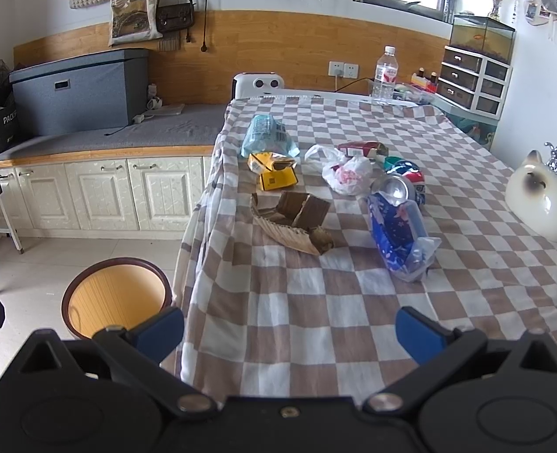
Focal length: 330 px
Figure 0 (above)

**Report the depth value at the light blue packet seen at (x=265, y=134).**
I'd estimate 60.9 cm.

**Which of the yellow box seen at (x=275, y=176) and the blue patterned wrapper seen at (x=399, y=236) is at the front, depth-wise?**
The blue patterned wrapper is the nearer one.

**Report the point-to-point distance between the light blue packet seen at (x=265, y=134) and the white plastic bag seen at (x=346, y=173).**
Straight line: 23.8 cm.

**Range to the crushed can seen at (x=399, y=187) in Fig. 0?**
It's roughly 44.9 cm from the lens.

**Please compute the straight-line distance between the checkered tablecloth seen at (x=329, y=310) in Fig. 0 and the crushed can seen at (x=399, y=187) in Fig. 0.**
I get 23.4 cm.

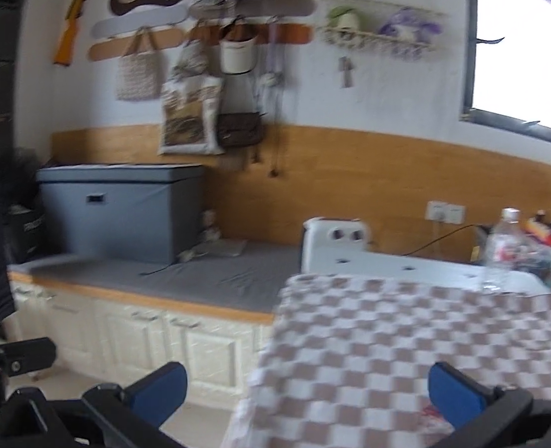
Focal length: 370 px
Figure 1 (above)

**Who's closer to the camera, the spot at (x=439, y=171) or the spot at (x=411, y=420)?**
Closer: the spot at (x=411, y=420)

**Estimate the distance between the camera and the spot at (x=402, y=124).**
154.0 cm from the camera.

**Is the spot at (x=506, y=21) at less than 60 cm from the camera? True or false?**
false

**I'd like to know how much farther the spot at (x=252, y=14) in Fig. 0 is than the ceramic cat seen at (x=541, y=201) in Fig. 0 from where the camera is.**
107.9 cm more distance.

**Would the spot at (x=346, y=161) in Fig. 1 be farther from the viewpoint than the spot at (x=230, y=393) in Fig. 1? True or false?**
true

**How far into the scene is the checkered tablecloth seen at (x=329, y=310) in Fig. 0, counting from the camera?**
30.9 cm or so.

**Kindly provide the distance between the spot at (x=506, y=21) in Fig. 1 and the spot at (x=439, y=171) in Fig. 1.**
88.9 cm

